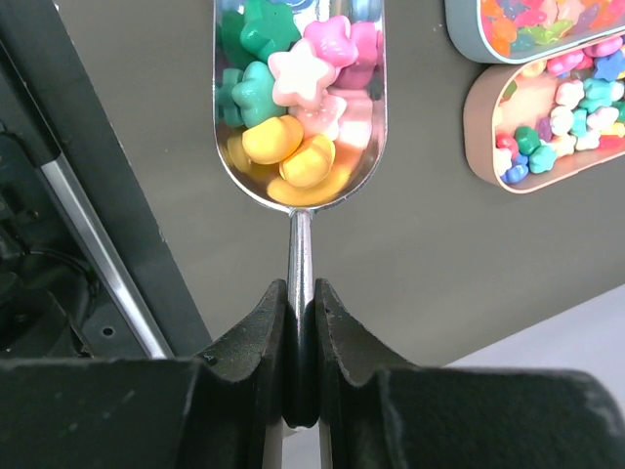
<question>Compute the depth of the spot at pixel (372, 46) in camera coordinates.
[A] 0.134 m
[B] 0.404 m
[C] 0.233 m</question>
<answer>A</answer>
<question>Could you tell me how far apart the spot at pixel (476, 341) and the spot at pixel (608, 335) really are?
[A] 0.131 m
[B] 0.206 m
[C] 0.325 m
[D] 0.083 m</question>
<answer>B</answer>
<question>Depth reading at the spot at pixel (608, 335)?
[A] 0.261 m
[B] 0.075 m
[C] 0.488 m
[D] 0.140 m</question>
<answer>C</answer>
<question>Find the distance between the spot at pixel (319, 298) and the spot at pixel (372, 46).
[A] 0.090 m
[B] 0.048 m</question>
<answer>A</answer>
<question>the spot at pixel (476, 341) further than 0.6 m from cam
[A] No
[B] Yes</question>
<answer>A</answer>
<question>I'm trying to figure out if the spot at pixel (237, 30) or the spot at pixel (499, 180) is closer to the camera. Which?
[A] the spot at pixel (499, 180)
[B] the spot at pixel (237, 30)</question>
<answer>B</answer>
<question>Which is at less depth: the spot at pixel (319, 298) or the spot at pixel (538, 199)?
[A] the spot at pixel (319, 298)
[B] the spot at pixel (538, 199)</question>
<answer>A</answer>
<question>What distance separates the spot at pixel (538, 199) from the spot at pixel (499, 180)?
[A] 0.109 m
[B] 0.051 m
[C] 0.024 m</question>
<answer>A</answer>
